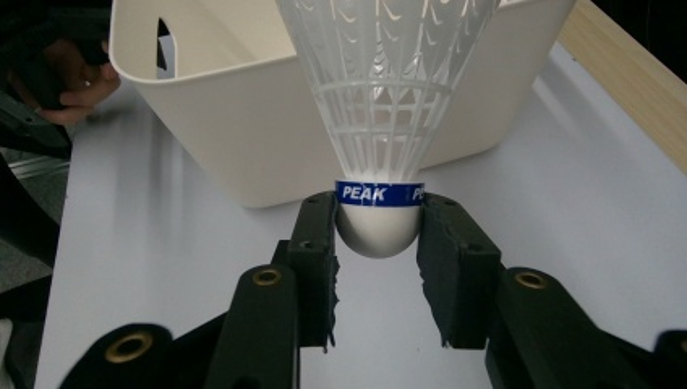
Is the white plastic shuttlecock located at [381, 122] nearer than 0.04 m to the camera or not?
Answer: Nope.
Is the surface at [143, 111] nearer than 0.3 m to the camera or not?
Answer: Nope.
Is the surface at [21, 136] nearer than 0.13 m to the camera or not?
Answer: Nope.
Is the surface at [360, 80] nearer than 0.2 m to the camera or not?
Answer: Yep.
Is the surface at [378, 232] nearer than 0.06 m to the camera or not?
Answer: Nope.
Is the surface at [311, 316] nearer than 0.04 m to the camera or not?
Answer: Nope.
